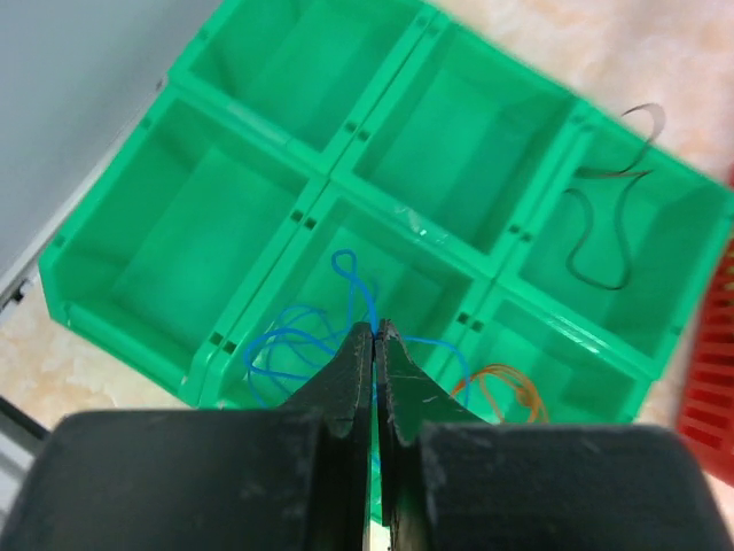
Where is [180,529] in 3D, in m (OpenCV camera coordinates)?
(-0.013, 0.017, 0.029)

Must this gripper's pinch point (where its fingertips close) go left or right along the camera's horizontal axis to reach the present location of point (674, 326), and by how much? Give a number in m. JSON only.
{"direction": "right", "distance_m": 0.190}

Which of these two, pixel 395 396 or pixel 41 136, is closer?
pixel 395 396

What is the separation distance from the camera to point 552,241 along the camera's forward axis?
1.189ft

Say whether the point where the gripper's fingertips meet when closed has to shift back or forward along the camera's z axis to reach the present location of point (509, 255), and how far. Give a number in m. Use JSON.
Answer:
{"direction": "forward", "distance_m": 0.127}

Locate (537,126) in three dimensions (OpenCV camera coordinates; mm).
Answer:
(135, -122, 365)

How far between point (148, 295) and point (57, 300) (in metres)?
0.064

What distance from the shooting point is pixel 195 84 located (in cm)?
27.5

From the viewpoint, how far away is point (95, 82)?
34.3 cm

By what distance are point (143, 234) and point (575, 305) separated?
13.41 inches

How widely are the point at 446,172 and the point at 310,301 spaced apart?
150mm

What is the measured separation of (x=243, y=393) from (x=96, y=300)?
127mm

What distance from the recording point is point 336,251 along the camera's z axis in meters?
0.343

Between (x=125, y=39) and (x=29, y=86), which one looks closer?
(x=29, y=86)

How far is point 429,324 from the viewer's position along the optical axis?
0.333m

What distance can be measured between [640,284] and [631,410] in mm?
108

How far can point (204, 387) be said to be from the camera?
0.909 ft

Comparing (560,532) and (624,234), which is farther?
(624,234)

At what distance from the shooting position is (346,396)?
0.279 ft

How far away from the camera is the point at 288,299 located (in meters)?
0.328

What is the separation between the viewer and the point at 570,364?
13.23 inches

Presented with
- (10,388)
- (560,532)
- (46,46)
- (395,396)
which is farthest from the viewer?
(10,388)

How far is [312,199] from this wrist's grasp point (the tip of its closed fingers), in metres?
0.150

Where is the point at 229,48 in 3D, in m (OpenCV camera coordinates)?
(-0.097, -0.155, 0.303)

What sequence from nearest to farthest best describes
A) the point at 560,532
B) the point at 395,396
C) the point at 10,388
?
the point at 560,532 → the point at 395,396 → the point at 10,388

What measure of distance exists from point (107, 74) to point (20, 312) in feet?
0.642

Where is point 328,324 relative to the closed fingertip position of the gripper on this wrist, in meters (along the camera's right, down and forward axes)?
(-0.035, 0.018, 0.197)
